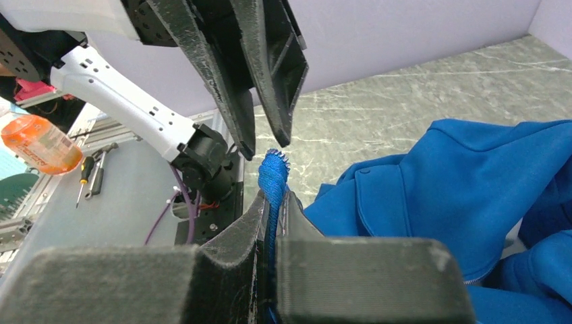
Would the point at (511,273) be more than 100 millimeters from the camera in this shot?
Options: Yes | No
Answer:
Yes
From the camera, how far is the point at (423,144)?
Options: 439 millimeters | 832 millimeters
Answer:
439 millimeters
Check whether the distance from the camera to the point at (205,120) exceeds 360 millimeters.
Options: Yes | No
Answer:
Yes
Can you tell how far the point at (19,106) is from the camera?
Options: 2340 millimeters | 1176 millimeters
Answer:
1176 millimeters
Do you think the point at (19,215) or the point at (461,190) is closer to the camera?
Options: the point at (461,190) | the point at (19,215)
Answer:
the point at (461,190)
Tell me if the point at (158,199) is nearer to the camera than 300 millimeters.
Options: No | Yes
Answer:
No
